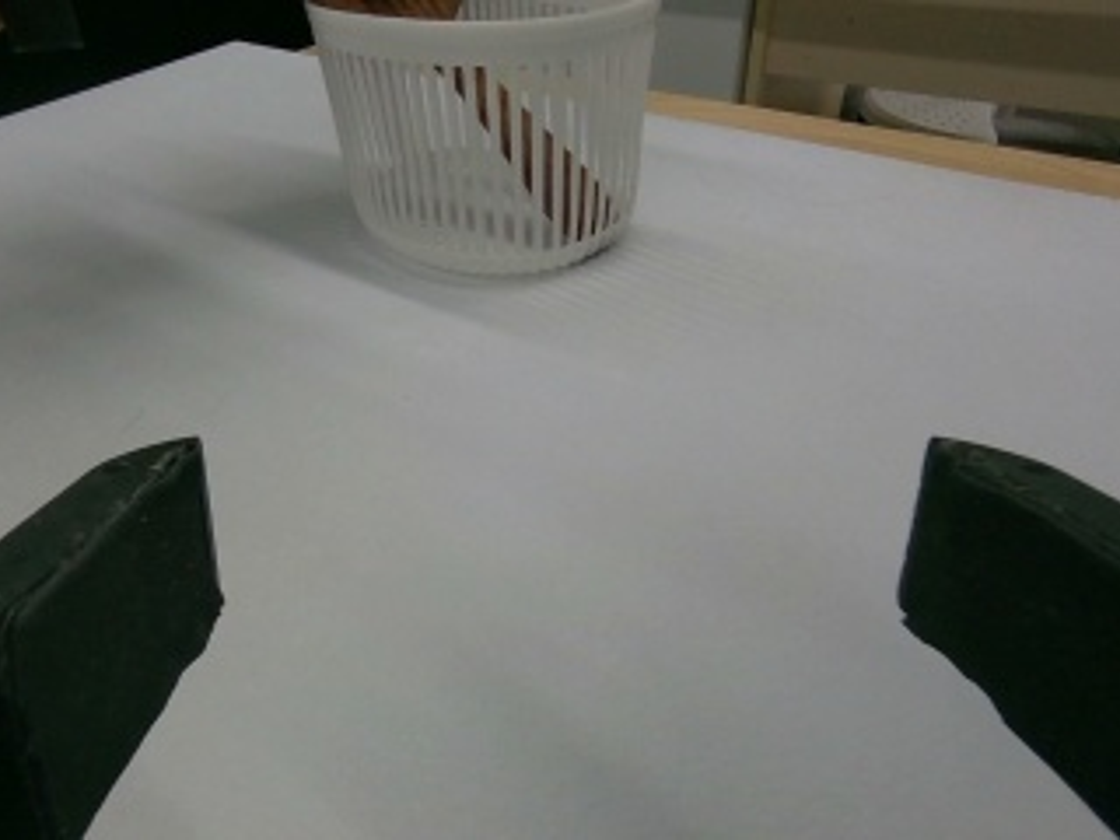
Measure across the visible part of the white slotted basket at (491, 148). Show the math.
True size ≈ 12.0 cm
Edge pixels: (337, 138), (642, 138)
Size in pixels = 642 - 337 = 305 px
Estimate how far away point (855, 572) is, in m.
0.19
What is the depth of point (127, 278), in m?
0.33
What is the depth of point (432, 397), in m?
0.25
